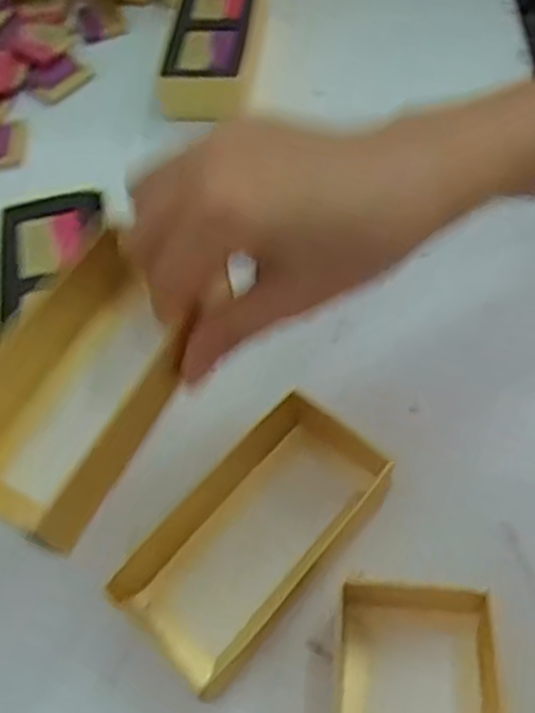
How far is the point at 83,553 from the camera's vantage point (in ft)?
1.036

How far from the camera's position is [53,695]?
0.292 metres

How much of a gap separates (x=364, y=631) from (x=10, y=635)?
0.145 meters

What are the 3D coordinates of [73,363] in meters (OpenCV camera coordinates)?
(-0.076, 0.003, 0.290)

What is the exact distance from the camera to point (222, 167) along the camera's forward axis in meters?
0.219

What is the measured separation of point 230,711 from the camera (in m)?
0.286

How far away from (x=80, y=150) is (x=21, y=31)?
0.455 ft

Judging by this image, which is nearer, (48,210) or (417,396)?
(417,396)

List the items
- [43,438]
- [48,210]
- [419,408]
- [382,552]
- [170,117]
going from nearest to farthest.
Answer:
[43,438] → [382,552] → [419,408] → [48,210] → [170,117]

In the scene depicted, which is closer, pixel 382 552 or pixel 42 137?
pixel 382 552

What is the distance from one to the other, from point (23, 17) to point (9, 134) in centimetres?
12.8

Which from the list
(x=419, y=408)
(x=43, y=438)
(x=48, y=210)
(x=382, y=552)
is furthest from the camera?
(x=48, y=210)

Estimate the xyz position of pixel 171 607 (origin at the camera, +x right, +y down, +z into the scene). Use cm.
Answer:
(-3.9, 10.3, 30.4)

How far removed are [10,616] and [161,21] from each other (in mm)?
401

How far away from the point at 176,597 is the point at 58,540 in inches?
3.27

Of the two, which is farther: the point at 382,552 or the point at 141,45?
the point at 141,45

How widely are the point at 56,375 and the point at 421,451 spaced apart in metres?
0.163

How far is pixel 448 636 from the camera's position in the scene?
0.961 feet

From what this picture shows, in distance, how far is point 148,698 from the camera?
0.953 ft

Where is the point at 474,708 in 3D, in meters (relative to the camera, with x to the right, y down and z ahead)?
(0.078, 0.133, 0.281)

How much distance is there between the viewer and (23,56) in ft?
1.671

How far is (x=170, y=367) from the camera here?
0.843 feet

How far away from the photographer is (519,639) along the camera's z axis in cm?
28.9
